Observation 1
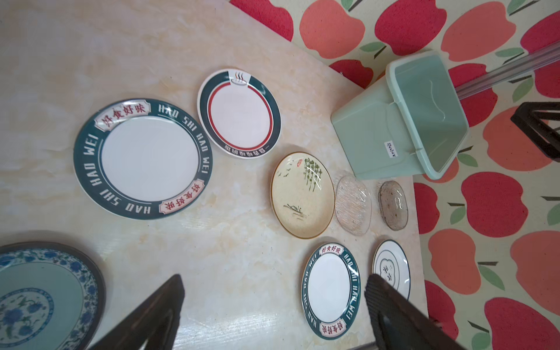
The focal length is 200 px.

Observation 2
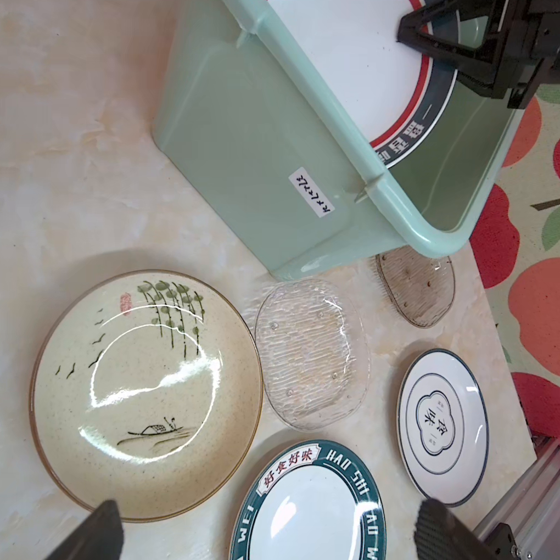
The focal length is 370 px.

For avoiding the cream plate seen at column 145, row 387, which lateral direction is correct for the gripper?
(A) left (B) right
B
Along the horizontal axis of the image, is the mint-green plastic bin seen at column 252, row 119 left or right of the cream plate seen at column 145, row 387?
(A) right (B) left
A
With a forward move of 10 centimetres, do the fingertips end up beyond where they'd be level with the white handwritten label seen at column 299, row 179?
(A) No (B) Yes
A
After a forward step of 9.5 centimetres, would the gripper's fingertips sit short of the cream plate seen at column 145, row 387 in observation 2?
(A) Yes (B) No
A
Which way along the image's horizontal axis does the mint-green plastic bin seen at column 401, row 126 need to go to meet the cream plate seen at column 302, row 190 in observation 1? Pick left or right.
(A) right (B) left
B
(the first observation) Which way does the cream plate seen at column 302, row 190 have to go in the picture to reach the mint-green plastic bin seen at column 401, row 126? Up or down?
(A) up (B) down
A
